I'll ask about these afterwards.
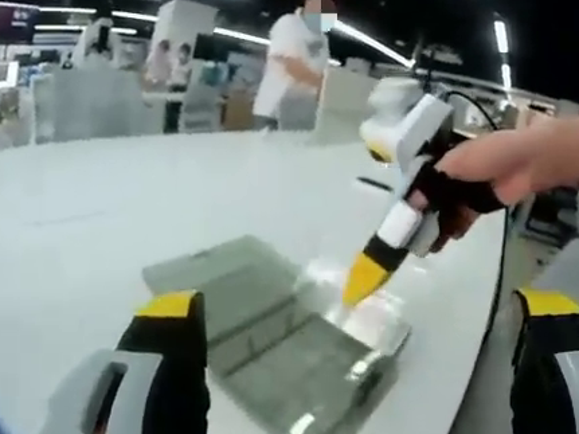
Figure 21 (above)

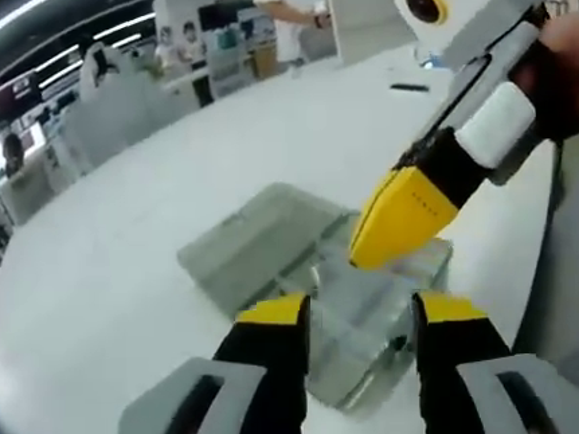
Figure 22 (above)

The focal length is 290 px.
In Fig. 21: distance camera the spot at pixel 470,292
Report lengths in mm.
362
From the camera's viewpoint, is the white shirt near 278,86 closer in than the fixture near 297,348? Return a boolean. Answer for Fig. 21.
False
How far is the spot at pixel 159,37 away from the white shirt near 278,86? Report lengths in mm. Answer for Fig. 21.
3757
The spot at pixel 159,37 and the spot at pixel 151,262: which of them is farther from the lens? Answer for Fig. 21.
spot at pixel 159,37
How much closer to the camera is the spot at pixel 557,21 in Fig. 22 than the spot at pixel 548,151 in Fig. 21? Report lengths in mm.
74
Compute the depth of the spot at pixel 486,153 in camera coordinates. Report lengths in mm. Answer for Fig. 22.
83
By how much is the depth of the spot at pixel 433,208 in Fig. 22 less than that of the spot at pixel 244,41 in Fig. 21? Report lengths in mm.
3890
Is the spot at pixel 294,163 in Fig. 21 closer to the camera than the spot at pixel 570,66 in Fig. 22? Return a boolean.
False
